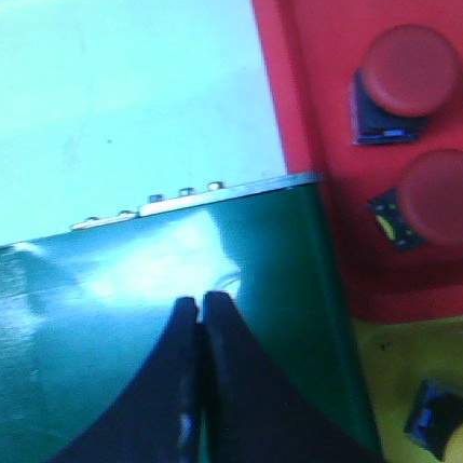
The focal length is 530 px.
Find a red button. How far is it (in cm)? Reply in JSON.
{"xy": [410, 68], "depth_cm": 21.4}
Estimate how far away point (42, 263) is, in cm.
23.3
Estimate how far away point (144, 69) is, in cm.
31.3
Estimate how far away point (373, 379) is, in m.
0.27
